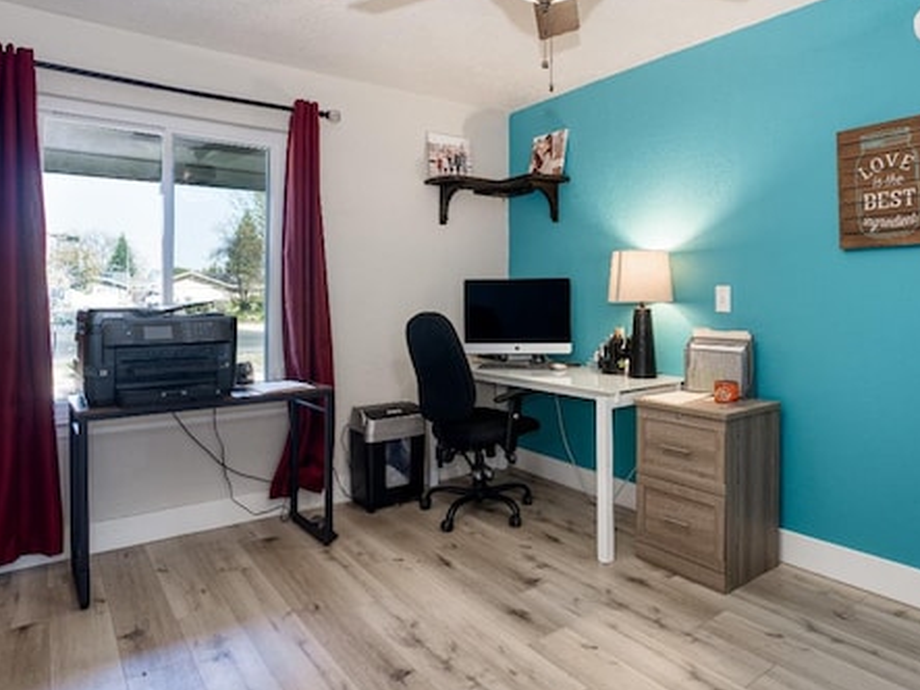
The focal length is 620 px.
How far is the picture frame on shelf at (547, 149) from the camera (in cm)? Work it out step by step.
Endpoints: (556, 129), (556, 175)
Real size ≈ 29.3 cm
Size in the image = 175 - 129 = 46 px
Distance from the camera = focal length * real size / size in the image = 620 * 29.3 / 46 = 394.9 cm
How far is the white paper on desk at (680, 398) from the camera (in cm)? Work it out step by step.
Endpoints: (639, 399), (713, 399)
Real size ≈ 33.9 cm
Size in the image = 713 - 639 = 74 px
Distance from the camera = focal length * real size / size in the image = 620 * 33.9 / 74 = 284.0 cm
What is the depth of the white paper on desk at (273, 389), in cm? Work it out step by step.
Endpoints: (231, 391), (316, 386)
Real size ≈ 40.1 cm
Size in the image = sqrt((316 - 231)^2 + (391 - 386)^2) = 85 px
Distance from the camera = focal length * real size / size in the image = 620 * 40.1 / 85 = 292.5 cm
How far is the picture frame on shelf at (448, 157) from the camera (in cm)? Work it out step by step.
Endpoints: (425, 154), (470, 154)
Real size ≈ 28.7 cm
Size in the image = 470 - 425 = 45 px
Distance from the camera = focal length * real size / size in the image = 620 * 28.7 / 45 = 395.4 cm
